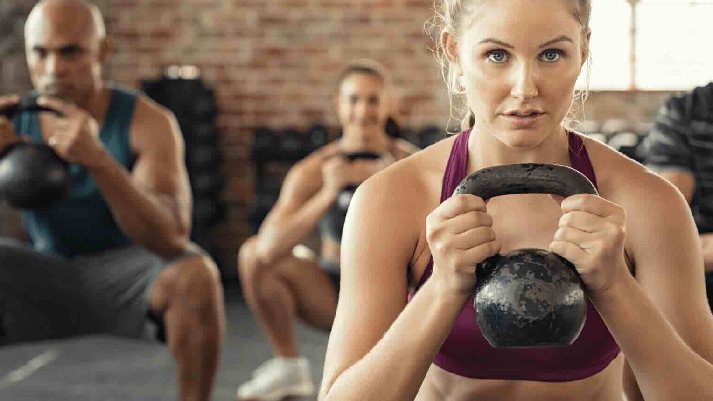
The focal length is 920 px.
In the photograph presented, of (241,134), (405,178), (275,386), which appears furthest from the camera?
(241,134)

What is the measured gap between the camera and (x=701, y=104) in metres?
2.27

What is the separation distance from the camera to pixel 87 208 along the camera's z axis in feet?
9.14

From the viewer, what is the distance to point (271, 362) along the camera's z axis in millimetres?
3430

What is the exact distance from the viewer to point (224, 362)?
3.95 meters

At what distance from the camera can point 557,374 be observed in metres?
1.35

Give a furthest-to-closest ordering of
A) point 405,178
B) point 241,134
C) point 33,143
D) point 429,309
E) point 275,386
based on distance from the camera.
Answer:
point 241,134
point 275,386
point 33,143
point 405,178
point 429,309

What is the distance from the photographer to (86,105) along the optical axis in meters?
2.83

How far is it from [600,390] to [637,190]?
1.05 feet

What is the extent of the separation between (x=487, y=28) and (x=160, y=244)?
5.21 ft

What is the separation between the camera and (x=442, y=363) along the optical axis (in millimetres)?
1381

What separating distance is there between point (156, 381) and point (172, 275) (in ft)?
3.74

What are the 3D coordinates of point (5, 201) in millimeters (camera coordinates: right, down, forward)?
(-928, 2, 2432)

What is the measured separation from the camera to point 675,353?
1.15 m

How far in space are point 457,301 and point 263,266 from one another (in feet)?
7.62

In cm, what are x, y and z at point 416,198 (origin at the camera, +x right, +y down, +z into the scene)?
(9, 0, 137)

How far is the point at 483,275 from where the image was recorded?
1087mm

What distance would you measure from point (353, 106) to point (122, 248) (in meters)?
1.16

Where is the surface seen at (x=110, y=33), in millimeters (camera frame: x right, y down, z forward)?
(-1699, -1153, 6377)

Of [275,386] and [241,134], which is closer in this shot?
[275,386]

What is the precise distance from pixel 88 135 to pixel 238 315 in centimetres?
283

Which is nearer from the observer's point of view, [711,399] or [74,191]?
[711,399]

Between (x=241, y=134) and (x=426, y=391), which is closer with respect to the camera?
(x=426, y=391)
